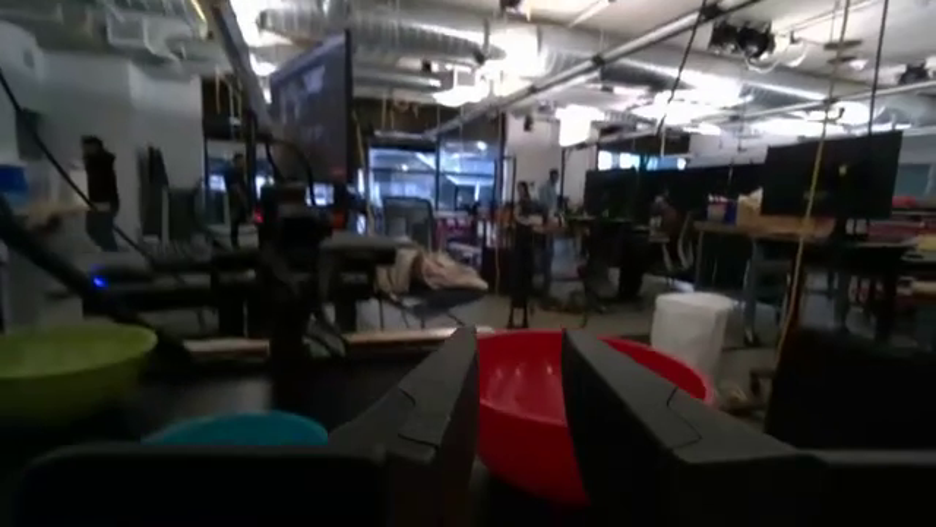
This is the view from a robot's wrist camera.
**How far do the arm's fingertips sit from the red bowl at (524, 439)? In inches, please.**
About 10.8in from the red bowl at (524, 439).

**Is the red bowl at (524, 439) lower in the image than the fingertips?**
Yes.

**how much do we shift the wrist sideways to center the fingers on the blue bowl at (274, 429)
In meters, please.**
Around 0.186m left.

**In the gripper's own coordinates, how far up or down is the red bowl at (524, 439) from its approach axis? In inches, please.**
Shift 7.6in down.

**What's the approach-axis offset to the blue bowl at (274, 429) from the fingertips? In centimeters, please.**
Looks like 24.5cm.

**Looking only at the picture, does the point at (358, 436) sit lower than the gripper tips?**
Yes.

